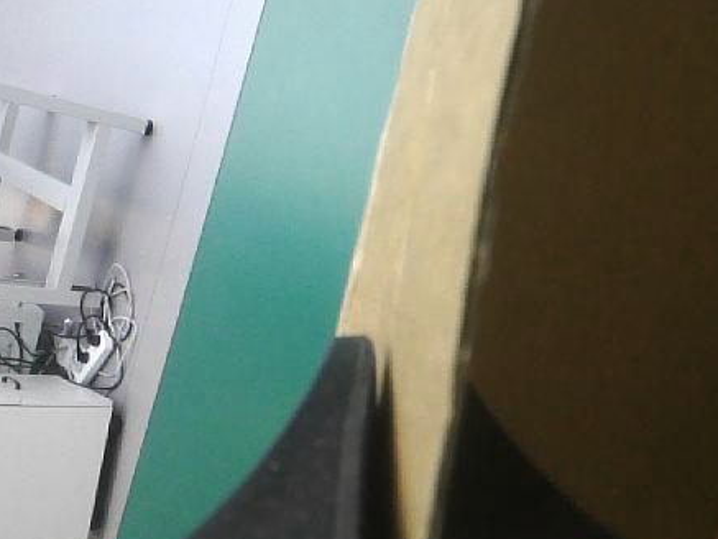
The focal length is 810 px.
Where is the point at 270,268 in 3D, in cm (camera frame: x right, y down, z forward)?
(-5.6, -0.1, 51.5)

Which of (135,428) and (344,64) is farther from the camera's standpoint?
(135,428)

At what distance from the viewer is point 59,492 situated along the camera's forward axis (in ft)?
8.519

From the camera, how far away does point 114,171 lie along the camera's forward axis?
293.5 centimetres

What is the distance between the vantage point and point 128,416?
258.4 centimetres

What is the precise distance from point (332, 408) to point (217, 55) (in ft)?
8.300

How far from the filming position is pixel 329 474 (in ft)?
0.273

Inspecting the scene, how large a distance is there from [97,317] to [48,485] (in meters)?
0.568

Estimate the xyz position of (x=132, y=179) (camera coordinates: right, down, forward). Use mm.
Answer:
(-784, -312, 2824)

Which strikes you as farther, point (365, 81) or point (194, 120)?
point (194, 120)

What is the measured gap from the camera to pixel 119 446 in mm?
2639

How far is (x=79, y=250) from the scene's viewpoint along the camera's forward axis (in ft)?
9.563

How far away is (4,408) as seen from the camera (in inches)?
96.17

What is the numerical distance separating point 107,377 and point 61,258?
46.3 cm

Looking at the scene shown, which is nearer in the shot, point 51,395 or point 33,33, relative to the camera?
point 51,395

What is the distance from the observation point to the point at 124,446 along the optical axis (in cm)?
260.4

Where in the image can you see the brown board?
(653, 156)

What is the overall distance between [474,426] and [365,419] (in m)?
0.012
